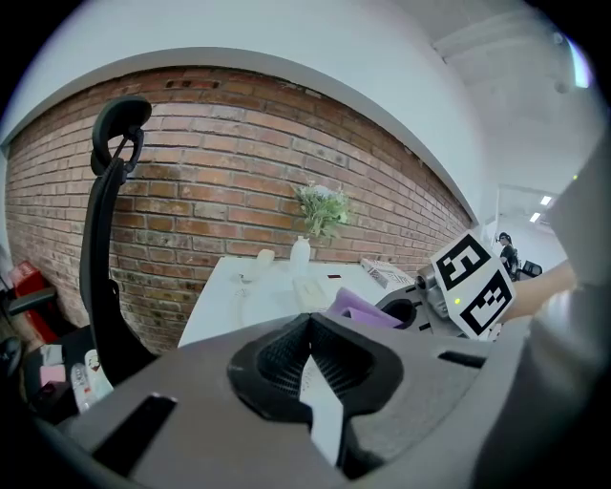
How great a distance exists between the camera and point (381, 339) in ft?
0.199

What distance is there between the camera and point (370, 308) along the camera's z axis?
6.78 inches

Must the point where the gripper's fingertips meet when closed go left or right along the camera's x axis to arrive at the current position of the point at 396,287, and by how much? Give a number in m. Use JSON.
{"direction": "right", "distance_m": 0.332}

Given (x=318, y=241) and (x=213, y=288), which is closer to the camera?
(x=213, y=288)

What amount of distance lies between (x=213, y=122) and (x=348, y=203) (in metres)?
0.615

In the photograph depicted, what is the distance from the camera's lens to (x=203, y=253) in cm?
46.0

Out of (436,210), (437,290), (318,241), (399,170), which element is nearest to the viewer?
(437,290)

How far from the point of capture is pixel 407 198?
746mm

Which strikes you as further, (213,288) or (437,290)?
(213,288)

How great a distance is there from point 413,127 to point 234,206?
2.799 ft

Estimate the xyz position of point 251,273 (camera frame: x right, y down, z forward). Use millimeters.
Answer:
(-143, 79, 359)

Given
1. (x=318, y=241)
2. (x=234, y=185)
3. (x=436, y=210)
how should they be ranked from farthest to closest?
(x=436, y=210) > (x=318, y=241) > (x=234, y=185)

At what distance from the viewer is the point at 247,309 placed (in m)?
0.269

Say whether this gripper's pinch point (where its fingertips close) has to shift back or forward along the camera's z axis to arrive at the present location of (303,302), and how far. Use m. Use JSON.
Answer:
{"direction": "forward", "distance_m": 0.147}

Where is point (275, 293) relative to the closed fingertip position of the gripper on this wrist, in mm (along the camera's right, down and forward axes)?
(-86, 74, 239)

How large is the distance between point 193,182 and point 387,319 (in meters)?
0.612

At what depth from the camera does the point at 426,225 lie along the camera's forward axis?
35.41 inches

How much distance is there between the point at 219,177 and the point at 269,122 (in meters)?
0.264

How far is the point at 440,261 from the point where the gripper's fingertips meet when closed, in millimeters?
154

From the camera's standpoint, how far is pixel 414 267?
97.2 centimetres

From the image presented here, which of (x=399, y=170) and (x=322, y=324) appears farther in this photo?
(x=399, y=170)

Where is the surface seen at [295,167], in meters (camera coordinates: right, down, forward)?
(-0.040, -0.280, 0.495)

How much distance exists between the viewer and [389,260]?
0.817m

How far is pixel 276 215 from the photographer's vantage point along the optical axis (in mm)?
519

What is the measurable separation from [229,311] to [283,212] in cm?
37.8

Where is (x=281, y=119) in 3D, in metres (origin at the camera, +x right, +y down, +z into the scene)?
(-0.092, -0.450, 0.427)

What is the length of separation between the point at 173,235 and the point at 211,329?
41.2cm
